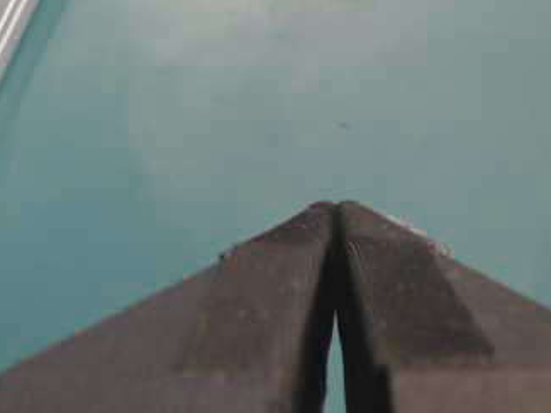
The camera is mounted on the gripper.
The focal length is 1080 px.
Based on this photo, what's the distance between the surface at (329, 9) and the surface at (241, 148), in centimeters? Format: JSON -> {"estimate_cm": 6.5}
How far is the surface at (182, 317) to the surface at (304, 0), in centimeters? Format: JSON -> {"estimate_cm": 28.8}
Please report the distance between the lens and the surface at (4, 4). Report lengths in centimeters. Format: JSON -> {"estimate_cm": 33.7}
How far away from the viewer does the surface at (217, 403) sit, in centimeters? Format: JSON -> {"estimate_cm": 7.6}
